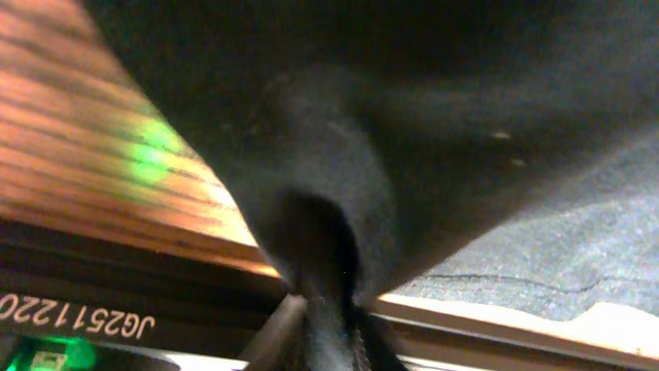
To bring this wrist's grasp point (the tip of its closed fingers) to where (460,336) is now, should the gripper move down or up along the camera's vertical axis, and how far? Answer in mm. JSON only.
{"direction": "down", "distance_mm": 23}

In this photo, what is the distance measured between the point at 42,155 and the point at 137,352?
60 millimetres

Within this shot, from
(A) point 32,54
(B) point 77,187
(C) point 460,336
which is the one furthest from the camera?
(C) point 460,336

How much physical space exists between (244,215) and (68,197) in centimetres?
4.4

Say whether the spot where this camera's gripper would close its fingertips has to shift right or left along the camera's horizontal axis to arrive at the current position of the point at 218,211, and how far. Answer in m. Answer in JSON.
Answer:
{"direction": "left", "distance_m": 0.027}

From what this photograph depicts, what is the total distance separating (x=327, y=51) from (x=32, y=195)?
8.3cm

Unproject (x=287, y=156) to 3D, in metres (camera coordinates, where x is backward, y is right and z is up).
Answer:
(-0.069, -0.009, 0.006)

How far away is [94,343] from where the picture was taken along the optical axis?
8.7 centimetres

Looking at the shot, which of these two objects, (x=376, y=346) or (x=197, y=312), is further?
(x=197, y=312)

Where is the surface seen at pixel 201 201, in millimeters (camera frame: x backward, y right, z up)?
(-81, -31, -4)

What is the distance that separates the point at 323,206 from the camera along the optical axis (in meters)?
0.081

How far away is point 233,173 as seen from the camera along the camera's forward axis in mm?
73

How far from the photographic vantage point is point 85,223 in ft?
0.302

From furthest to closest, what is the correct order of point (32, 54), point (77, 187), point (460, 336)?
point (460, 336)
point (77, 187)
point (32, 54)

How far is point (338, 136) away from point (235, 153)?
0.83 inches

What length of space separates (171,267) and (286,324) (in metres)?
0.047

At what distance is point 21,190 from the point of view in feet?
0.265

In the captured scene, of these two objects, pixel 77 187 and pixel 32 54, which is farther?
pixel 77 187

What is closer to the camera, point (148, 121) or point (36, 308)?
point (148, 121)

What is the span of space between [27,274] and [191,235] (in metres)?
0.042

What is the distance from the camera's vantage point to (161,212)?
0.282ft

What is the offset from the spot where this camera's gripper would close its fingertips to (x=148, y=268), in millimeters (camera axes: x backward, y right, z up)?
(-3, -53, 9)

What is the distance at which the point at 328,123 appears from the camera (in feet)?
0.205

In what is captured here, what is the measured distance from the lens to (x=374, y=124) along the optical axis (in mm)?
62

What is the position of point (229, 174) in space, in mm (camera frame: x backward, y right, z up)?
(-73, -22, 3)

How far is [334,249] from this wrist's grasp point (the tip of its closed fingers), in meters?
0.018

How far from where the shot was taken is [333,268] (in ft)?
0.304
